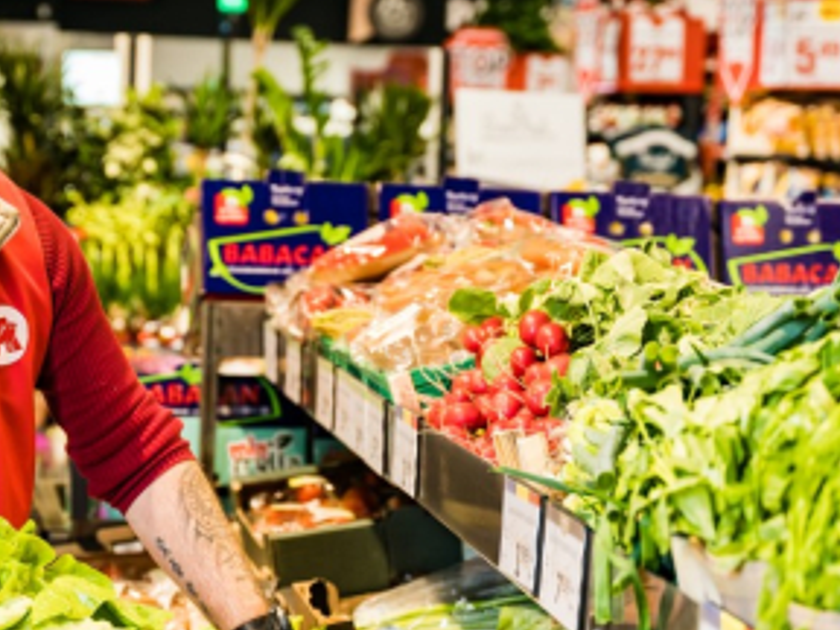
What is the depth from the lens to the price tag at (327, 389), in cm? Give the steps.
Edges: (326, 358), (324, 428)
Actual size across the line of sight ≈ 13.8 cm
Apparent size = √((326 - 324)² + (428 - 358)²) = 70 px
Focal length ≈ 1810 px
Distance from the camera = focal length × actual size / apparent size = 1810 × 13.8 / 70 = 356.8 cm
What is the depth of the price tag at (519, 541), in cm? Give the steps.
Edges: (523, 483), (516, 585)
Actual size across the line of sight ≈ 11.6 cm
Apparent size = √((523 - 516)² + (585 - 483)²) = 102 px
Distance from the camera = focal length × actual size / apparent size = 1810 × 11.6 / 102 = 205.8 cm
